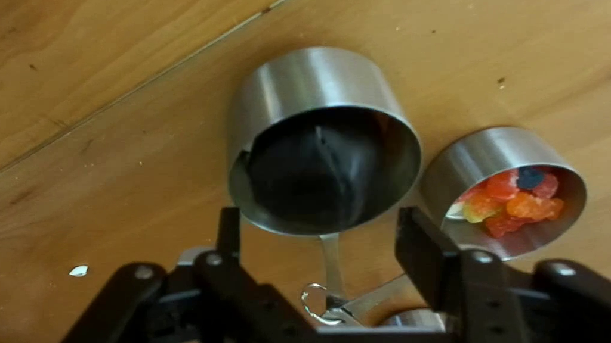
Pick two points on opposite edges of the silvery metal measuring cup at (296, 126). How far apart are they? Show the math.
Real size ≈ 8.8 cm
Edges: (248, 76), (380, 213)
Size in the image = √((380 − 248)² + (213 − 76)²) = 190 px
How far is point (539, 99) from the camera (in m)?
0.219
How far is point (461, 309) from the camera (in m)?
0.094
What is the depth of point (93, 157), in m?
0.238
